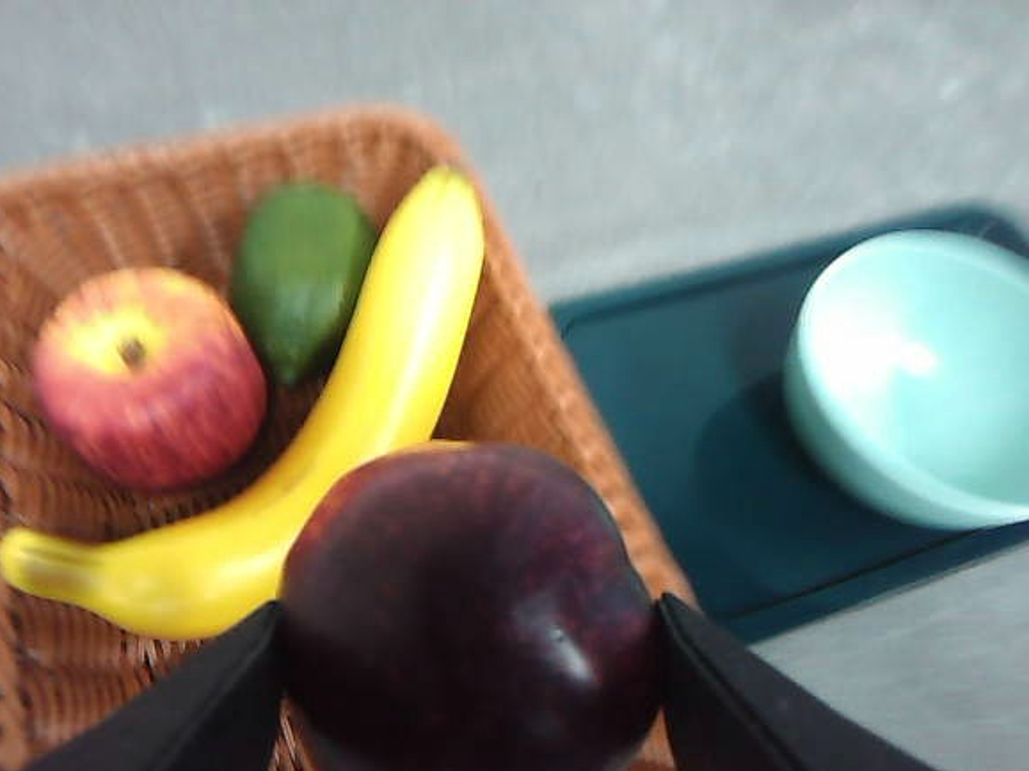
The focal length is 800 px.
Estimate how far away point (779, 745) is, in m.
0.081
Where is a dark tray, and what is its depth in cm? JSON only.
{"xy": [679, 354], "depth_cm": 36.1}
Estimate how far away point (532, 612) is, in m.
0.103
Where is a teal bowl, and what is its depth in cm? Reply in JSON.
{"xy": [909, 354], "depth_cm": 35.9}
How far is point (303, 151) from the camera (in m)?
0.317
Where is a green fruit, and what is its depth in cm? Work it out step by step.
Pixel: (308, 240)
Edge pixels: (267, 363), (326, 186)
Size in the image = √((326 − 267)² + (363 − 186)²) = 187 px
Real size ≈ 7.3 cm
Distance = focal length × real size / size in the image = 800 × 7.3 / 187 = 31.2 cm
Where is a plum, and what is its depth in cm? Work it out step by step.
Pixel: (470, 629)
Edge pixels: (285, 651), (656, 631)
Size in the image = √((656 − 285)² + (651 − 631)²) = 372 px
Real size ≈ 5.2 cm
Distance = focal length × real size / size in the image = 800 × 5.2 / 372 = 11.2 cm
